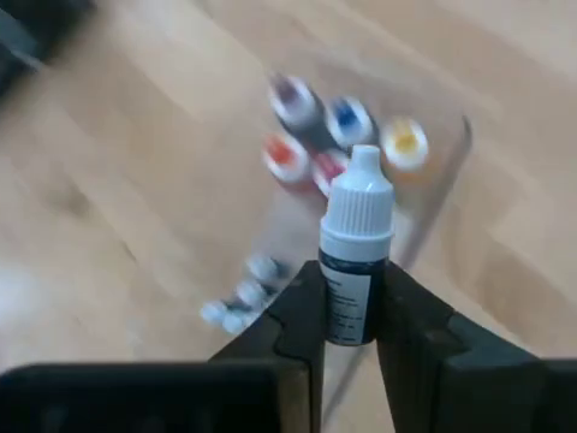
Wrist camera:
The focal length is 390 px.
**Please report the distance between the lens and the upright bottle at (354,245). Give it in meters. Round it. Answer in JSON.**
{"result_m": 0.09}

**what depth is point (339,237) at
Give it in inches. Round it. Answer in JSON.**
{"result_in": 4}

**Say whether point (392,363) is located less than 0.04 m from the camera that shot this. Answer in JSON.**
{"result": false}

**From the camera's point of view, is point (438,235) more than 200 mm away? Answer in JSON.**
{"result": true}

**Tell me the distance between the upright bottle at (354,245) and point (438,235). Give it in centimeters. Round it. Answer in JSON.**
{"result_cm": 24}

